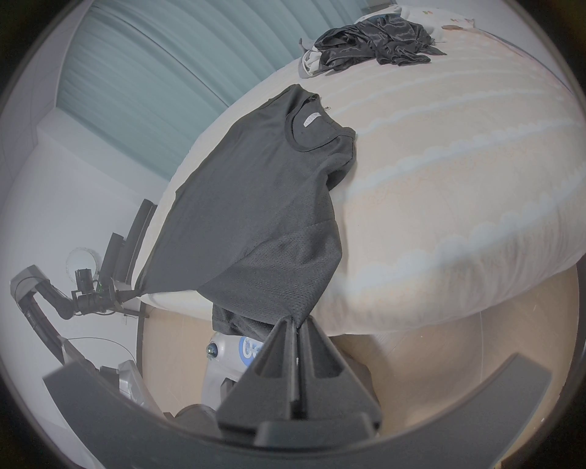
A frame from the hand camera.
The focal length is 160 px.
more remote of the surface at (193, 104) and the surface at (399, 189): the surface at (193, 104)
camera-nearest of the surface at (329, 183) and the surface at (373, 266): the surface at (373, 266)
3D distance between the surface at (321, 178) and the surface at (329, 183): 1.2 centimetres
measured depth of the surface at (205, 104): 119.7 centimetres
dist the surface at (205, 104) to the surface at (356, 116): 183.2 centimetres
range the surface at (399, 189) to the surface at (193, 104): 200.7 centimetres
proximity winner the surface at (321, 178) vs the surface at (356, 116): the surface at (321, 178)
